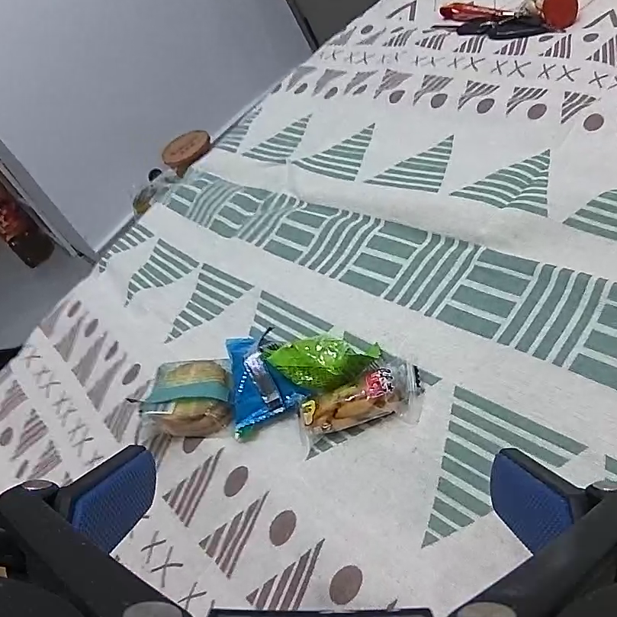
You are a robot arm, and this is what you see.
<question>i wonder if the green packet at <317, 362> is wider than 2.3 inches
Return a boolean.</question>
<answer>false</answer>
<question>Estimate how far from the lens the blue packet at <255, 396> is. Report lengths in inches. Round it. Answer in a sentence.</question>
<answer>The blue packet at <255, 396> is at a depth of 12 inches.</answer>
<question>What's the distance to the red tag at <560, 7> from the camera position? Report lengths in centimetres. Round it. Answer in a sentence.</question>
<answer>The red tag at <560, 7> lies at roughly 44 centimetres from the camera.</answer>
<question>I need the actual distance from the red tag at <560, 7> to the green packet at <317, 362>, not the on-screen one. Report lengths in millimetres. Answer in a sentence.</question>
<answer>The direct distance between the red tag at <560, 7> and the green packet at <317, 362> works out to 408 millimetres.</answer>
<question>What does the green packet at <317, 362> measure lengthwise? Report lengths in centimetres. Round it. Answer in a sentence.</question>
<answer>Measured end to end, the green packet at <317, 362> is approximately 6 centimetres.</answer>
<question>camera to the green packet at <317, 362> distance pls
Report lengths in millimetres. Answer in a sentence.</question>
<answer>The distance from the camera to the green packet at <317, 362> is 285 millimetres.</answer>
